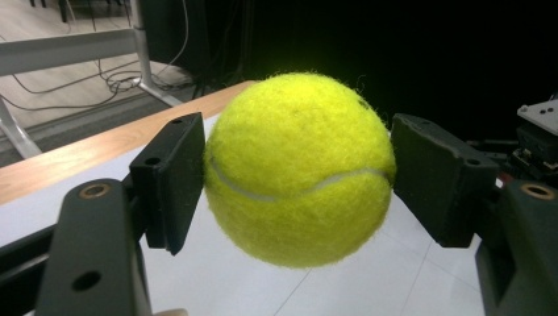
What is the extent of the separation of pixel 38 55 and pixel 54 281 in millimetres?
1831

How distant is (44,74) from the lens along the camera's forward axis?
1934 millimetres

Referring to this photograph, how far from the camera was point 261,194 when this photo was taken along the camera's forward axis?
0.09 m

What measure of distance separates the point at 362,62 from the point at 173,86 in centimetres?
141.2

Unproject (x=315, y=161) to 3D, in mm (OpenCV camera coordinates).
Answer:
(11, 1, 86)

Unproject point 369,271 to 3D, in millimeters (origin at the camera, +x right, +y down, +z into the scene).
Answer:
(98, 123, 305)

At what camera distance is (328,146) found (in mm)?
87

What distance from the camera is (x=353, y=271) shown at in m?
0.30

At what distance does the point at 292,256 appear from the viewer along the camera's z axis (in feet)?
0.32

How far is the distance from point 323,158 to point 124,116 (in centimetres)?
182.8

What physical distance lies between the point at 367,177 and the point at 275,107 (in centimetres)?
3.7

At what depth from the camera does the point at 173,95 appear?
1.92 m

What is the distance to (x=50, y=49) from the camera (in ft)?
4.64

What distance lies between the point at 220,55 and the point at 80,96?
912 mm

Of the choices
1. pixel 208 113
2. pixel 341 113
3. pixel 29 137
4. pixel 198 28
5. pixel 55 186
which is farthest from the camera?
pixel 198 28

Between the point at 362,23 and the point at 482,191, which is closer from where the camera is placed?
the point at 482,191

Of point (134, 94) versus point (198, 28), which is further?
point (134, 94)

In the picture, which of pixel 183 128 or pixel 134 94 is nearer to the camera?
pixel 183 128

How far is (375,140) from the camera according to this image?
3.77 inches

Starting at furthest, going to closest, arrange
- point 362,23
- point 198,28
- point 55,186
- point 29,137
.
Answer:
point 198,28 > point 29,137 > point 362,23 > point 55,186

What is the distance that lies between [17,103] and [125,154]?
70.19 inches

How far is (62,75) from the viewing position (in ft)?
6.44

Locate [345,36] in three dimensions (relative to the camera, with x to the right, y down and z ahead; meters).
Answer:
(0.275, -0.490, 1.147)
